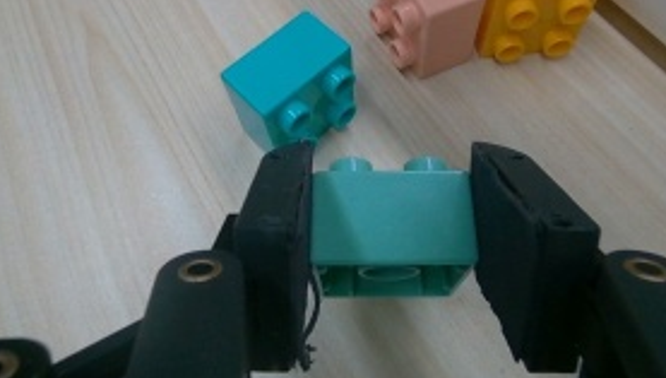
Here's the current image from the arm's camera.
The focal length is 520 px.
Input: is the teal brick near [296, 90] more distant from the lens than the green brick near [390, 222]
True or false?
Output: true
Input: is the spot at pixel [525, 222] more distant from the lens than the spot at pixel [111, 189]
True or false?
Output: false
Input: is the spot at pixel [335, 335] more distant from the lens than the spot at pixel [433, 97]
True or false?
Output: false
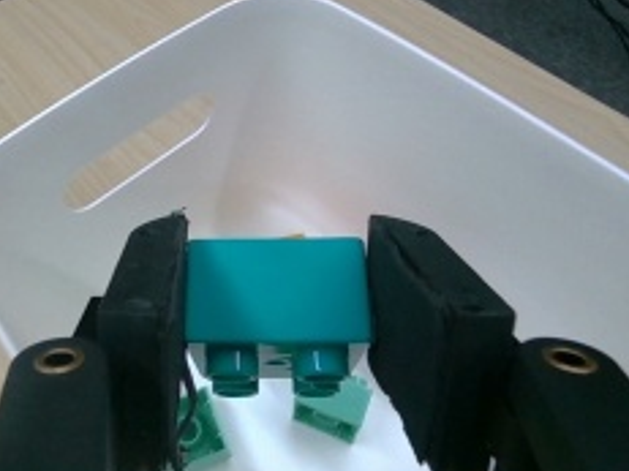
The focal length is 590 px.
Input: is the teal brick near [276, 292] more distant from the lens than the white bin near [494, 156]
True or false?
Output: false
Input: is the spot at pixel [115, 311] more distant from the lens than the spot at pixel [330, 39]
True or false?
Output: false
Input: is the spot at pixel [388, 161] more distant from the lens than the spot at pixel [276, 330]
True or false?
Output: true
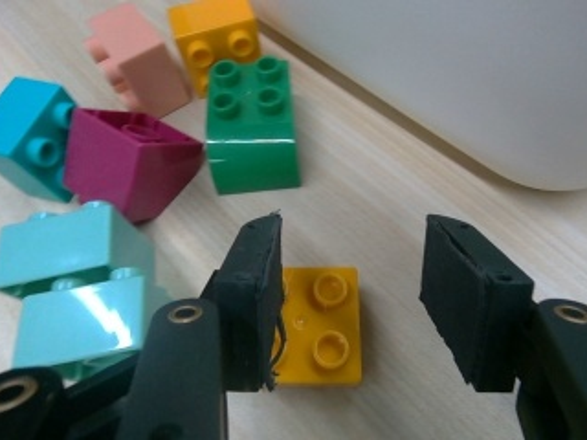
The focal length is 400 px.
Input: is the spot at pixel [393, 132] more distant from the lens than the yellow brick near [323, 325]
True or false?
Output: true
Input: is the spot at pixel [415, 422] more distant from the lens than the spot at pixel [79, 391]
True or false?
Output: true
Input: is the spot at pixel [556, 112] more distant from the lens than the spot at pixel [6, 169]
True or false?
Output: false
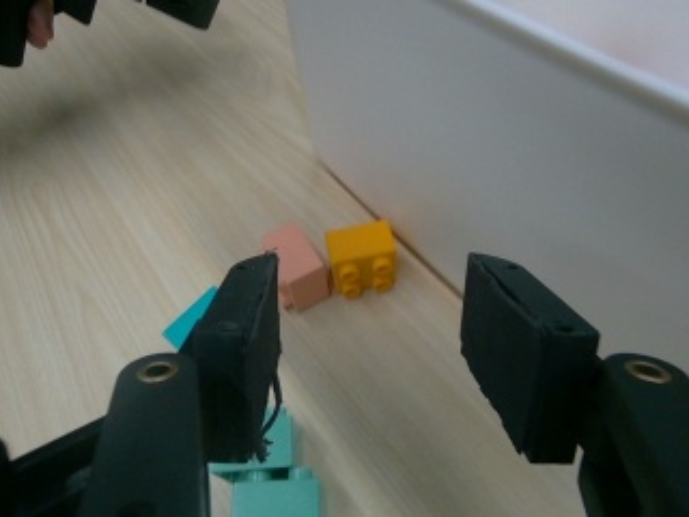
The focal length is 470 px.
Input: is the spot at pixel [201, 33] more distant from the lens than the spot at pixel [315, 130]
True or false?
Output: true
Input: is the table near [91, 216] more distant from the lens than the white bin near [575, 194]
True or false?
Output: true
Input: is the spot at pixel [203, 242] more distant from the lens than the orange brick near [362, 259]
True or false?
Output: true
